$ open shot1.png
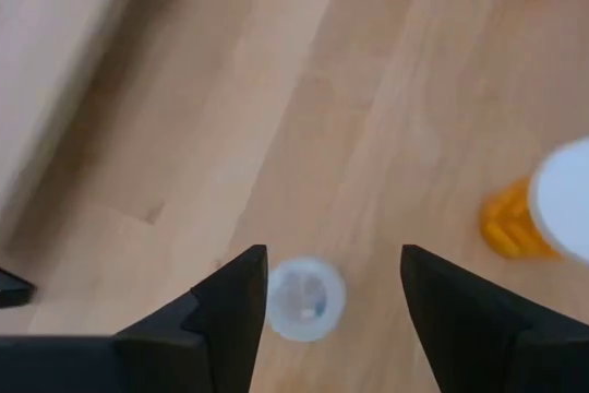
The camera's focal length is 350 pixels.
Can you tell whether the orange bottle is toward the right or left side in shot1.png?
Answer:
Right.
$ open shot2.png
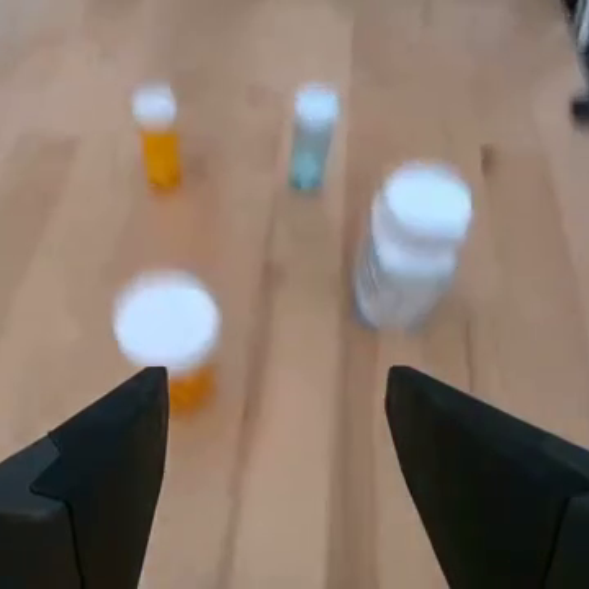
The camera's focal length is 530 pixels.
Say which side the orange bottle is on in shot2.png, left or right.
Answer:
Left.
